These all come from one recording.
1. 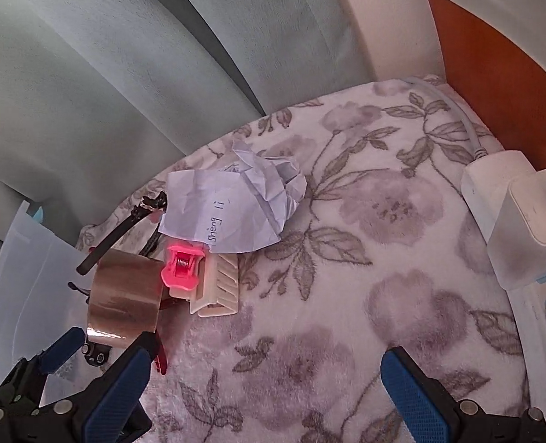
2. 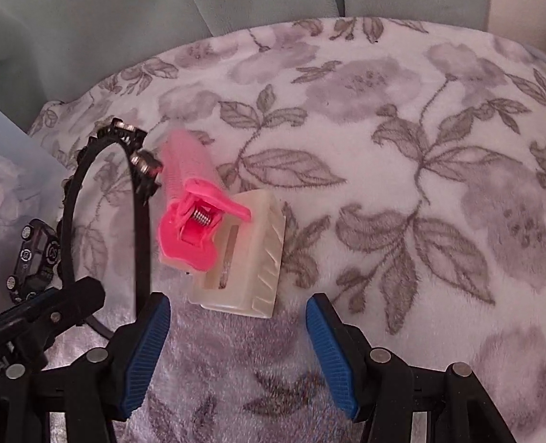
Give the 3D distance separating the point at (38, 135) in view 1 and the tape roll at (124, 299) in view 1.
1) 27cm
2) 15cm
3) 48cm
1
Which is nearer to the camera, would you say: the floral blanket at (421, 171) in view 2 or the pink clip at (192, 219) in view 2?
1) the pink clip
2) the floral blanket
1
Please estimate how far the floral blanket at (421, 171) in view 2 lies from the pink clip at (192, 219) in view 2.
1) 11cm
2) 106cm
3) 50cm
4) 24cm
1
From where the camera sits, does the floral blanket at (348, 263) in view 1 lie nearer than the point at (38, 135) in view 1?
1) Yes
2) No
1
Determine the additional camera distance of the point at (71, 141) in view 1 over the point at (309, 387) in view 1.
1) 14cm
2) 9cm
1
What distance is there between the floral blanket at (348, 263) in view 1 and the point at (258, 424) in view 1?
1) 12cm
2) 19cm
1
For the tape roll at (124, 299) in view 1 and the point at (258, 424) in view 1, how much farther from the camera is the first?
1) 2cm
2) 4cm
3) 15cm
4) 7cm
2
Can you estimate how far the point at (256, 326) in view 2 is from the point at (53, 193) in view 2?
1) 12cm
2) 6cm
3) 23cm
3
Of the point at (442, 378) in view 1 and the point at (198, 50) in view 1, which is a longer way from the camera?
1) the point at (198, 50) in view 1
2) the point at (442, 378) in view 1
1
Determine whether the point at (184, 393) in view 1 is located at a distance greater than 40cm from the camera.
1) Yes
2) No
2
